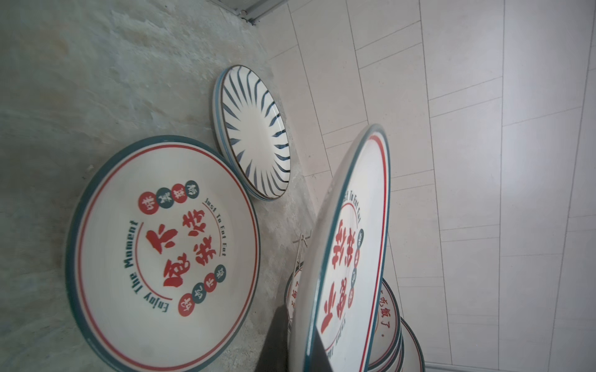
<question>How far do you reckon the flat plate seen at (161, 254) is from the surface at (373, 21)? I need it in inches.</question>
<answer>Around 22.5in</answer>
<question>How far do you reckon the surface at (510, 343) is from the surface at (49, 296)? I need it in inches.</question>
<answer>Around 42.8in</answer>
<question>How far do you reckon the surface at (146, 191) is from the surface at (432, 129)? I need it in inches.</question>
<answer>Around 23.2in</answer>
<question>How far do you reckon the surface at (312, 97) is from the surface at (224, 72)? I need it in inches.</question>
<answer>Around 12.7in</answer>
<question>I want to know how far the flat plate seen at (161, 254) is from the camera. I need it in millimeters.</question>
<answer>Around 184mm</answer>
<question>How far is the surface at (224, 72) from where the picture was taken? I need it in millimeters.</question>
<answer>Around 280mm</answer>
